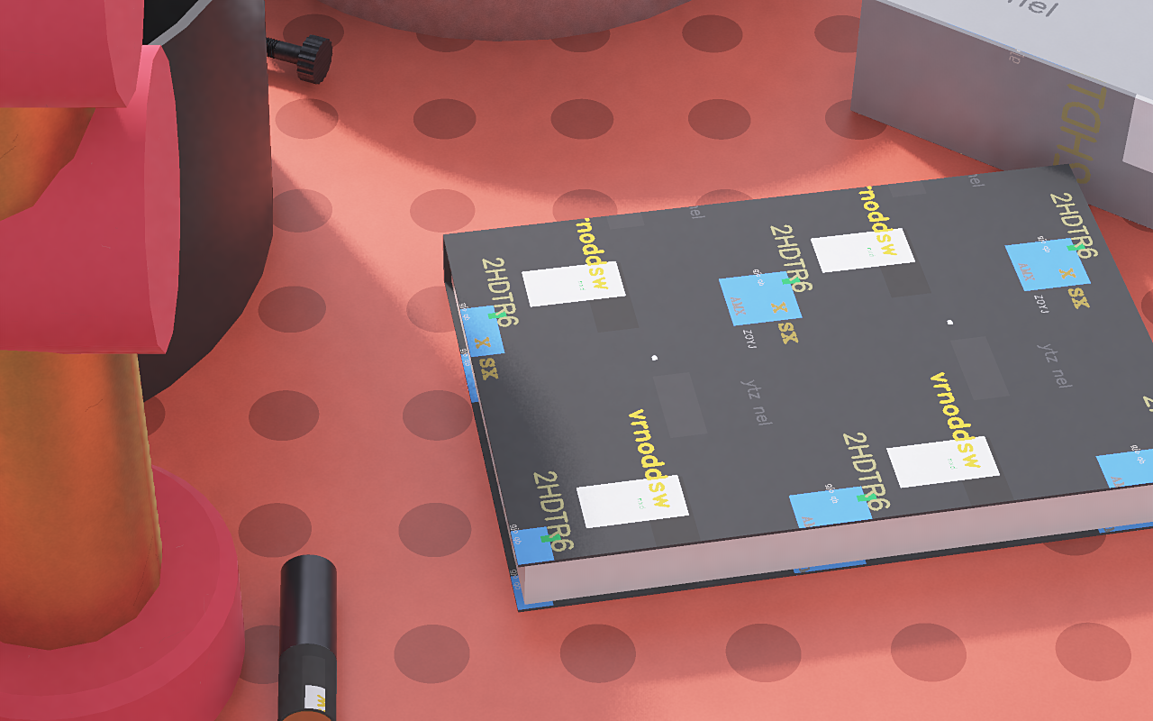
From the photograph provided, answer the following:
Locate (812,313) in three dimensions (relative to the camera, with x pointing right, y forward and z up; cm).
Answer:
(6.5, 78.0, 1.3)

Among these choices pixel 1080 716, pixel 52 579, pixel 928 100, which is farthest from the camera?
pixel 928 100

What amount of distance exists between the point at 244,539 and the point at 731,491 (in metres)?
0.128

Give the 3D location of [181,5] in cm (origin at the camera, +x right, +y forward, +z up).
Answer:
(-11.8, 85.3, 10.6)

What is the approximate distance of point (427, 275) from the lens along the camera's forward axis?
81.5 cm

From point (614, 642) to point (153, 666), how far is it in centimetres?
12.1

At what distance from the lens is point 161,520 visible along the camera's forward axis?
2.295 feet

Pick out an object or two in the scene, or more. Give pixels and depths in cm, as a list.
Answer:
- bolt (304, 57): 86.6 cm
- battery (307, 640): 70.0 cm

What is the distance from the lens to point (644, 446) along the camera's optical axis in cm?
74.3

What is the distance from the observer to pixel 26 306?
58.1 cm

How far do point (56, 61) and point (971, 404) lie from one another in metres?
0.314

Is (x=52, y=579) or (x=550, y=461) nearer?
(x=52, y=579)

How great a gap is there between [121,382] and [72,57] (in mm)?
123

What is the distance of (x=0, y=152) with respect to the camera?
0.558 metres

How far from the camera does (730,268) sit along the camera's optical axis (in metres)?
0.792

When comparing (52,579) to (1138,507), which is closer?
(52,579)

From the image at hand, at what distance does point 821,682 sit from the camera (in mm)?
711

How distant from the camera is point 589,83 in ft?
2.879
